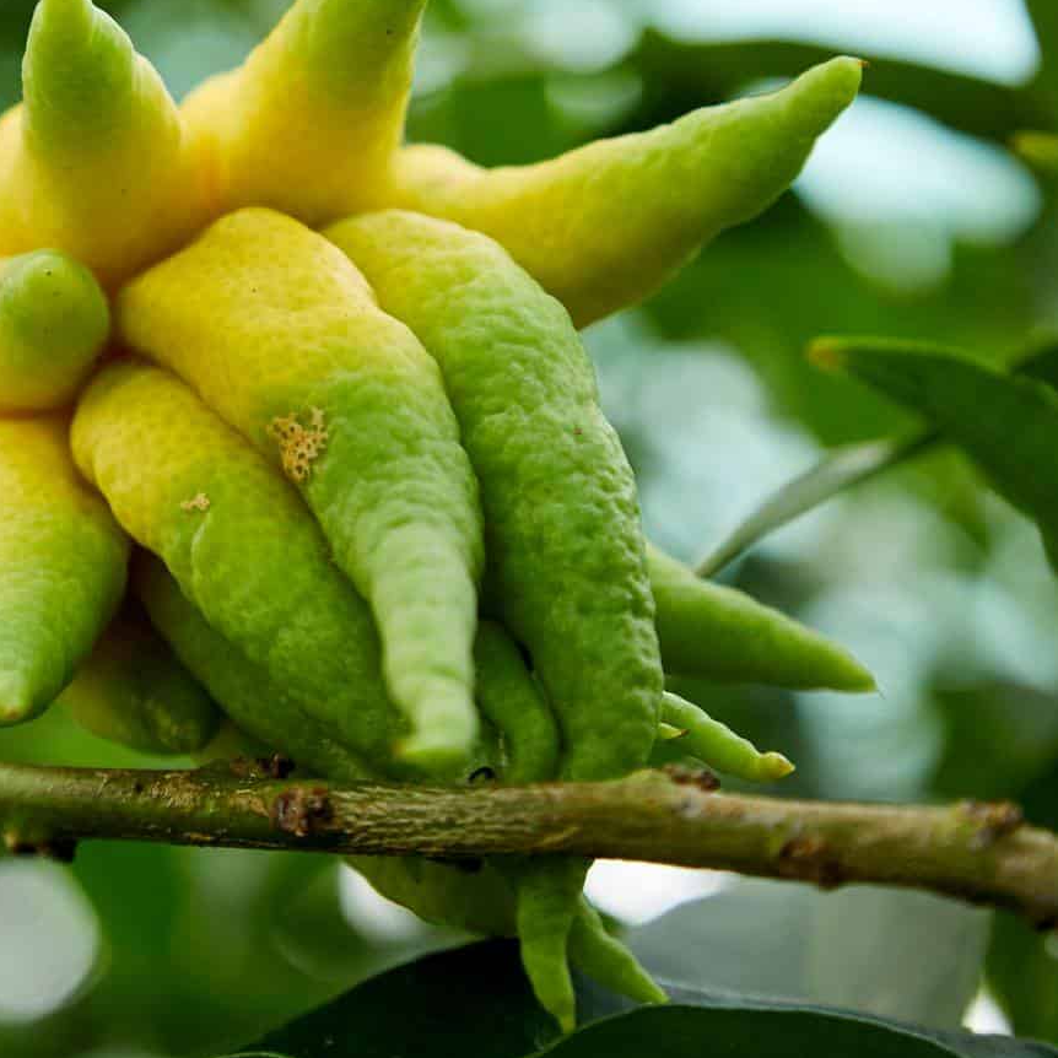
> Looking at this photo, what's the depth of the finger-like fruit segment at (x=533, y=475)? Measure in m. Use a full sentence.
The camera is separated from the finger-like fruit segment at (x=533, y=475) by 0.339 metres.
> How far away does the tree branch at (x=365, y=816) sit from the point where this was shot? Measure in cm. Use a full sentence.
Seen from the camera, the tree branch at (x=365, y=816) lies at a depth of 33.3 centimetres.
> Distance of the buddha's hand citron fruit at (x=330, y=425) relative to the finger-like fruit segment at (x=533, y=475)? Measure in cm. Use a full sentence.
The segment joining the finger-like fruit segment at (x=533, y=475) and the buddha's hand citron fruit at (x=330, y=425) has a length of 2.2 centimetres.
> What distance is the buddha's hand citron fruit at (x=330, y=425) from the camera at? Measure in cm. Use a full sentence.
From the lens, the buddha's hand citron fruit at (x=330, y=425) is about 34.1 centimetres away.
